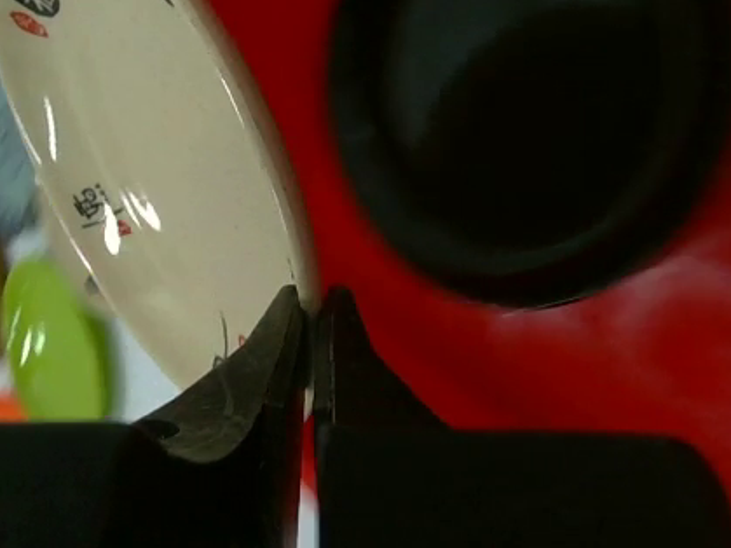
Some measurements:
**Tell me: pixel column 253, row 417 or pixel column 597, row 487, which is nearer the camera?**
pixel column 597, row 487

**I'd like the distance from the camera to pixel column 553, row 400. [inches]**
9.7

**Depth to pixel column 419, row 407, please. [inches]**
3.4

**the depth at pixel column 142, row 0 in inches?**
5.9

